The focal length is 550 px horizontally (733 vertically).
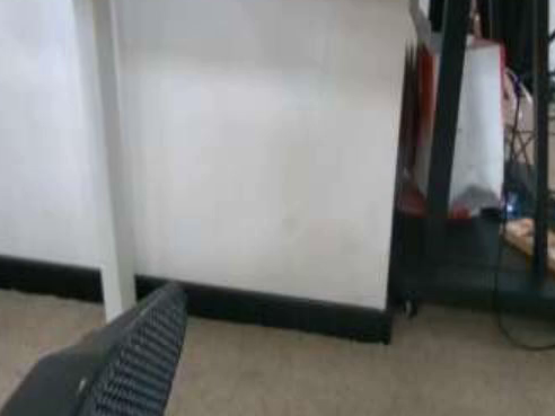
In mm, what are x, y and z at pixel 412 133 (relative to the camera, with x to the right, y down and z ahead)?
(284, -115, 1123)

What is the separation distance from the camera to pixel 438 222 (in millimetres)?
971

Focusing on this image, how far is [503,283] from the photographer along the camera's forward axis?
94.6 cm

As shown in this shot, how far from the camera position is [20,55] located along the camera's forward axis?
92.7 centimetres

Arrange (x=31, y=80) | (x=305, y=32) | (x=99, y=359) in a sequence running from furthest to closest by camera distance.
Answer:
1. (x=31, y=80)
2. (x=305, y=32)
3. (x=99, y=359)

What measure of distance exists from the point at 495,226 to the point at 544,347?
0.842 feet

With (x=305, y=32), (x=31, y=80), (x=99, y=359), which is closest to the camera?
(x=99, y=359)

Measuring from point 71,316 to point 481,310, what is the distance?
0.74 meters

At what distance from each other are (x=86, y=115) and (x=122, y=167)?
0.08 m

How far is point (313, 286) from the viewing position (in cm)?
93.1

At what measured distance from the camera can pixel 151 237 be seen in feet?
3.17

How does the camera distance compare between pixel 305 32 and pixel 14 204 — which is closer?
pixel 305 32

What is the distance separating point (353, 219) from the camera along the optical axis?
884mm

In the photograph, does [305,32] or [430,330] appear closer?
[305,32]

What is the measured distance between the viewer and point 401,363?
88.2 cm

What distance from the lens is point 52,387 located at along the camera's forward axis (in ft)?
0.28

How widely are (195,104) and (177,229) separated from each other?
0.545 feet

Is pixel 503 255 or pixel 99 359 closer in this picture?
pixel 99 359

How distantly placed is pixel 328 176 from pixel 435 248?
25.5 centimetres

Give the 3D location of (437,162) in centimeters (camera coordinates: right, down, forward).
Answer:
(28.5, -5.9, 94.5)

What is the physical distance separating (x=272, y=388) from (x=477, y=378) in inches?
13.13

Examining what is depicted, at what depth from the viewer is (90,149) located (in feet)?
2.74

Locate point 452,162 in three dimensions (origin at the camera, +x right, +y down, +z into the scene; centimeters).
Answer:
(33.9, -6.4, 102.0)
